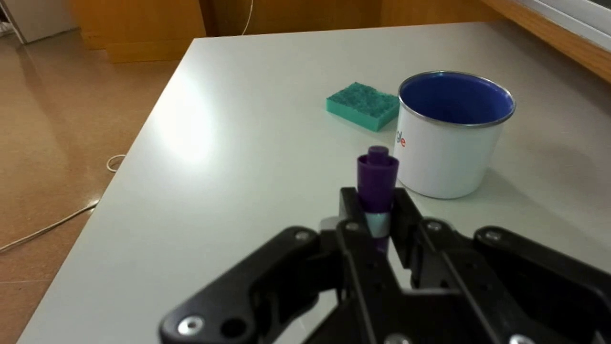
Input: Point <89, 19>: more than 6000 millimeters from the lens or not? Reply YES or NO.
Output: NO
Input: The marker @ <377, 179>: more than 300 millimeters from the lens or not? Reply YES or NO.
Output: NO
Input: The cup @ <444, 153>: more than 600 millimeters from the lens or not? Reply YES or NO.
Output: NO
Input: The green sponge @ <362, 104>: more than 680 millimeters from the lens or not? Reply YES or NO.
Output: NO
Input: Point <473, 306>: more than 200 millimeters from the lens or not? Reply YES or NO.
Output: NO
